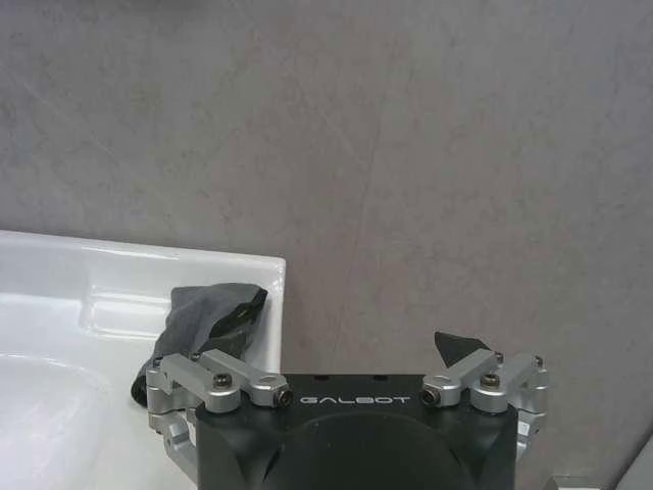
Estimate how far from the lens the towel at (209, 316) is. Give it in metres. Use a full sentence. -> Relative to the camera, the towel at (209, 316) sits at a depth of 0.362 metres.
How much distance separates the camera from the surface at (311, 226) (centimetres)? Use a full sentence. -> The distance from the camera to the surface at (311, 226) is 48.6 centimetres.
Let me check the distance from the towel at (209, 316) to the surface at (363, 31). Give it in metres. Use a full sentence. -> The towel at (209, 316) and the surface at (363, 31) are 0.314 metres apart.
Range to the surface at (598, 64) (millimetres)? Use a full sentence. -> Seen from the camera, the surface at (598, 64) lies at a depth of 419 millimetres.
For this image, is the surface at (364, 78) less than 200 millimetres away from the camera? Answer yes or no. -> No
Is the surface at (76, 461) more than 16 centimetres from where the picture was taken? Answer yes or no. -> Yes
